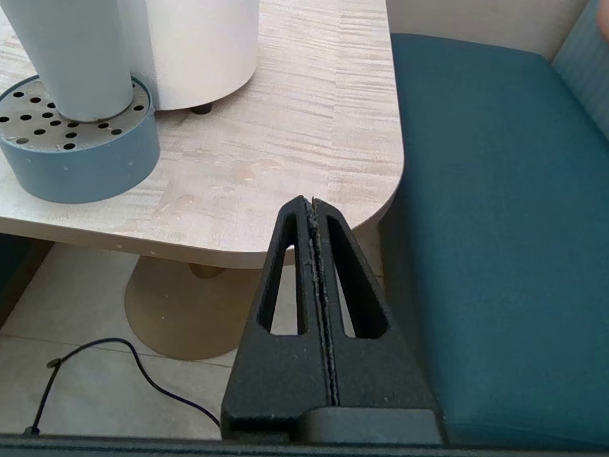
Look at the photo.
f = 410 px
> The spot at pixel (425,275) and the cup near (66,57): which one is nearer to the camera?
the cup near (66,57)
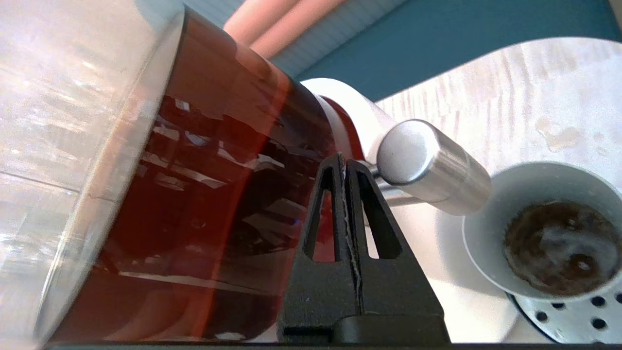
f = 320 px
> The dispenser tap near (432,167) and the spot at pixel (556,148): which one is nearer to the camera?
the dispenser tap near (432,167)
